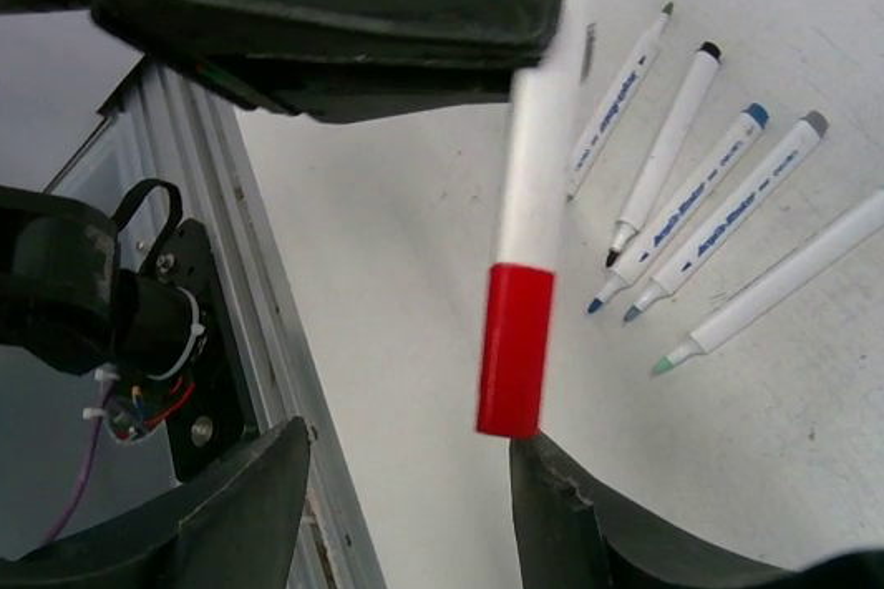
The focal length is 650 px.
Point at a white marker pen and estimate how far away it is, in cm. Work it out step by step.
Pixel: (669, 143)
Opposite edges: (611, 264), (715, 45)
Apparent size = sqrt((715 - 611)^2 + (264 - 45)^2) = 242 px
True size: about 11.1 cm
Depth = focal length * true size / apparent size = 650 * 11.1 / 242 = 29.8 cm
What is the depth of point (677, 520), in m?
0.259
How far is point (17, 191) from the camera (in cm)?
34.2
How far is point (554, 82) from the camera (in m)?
0.113
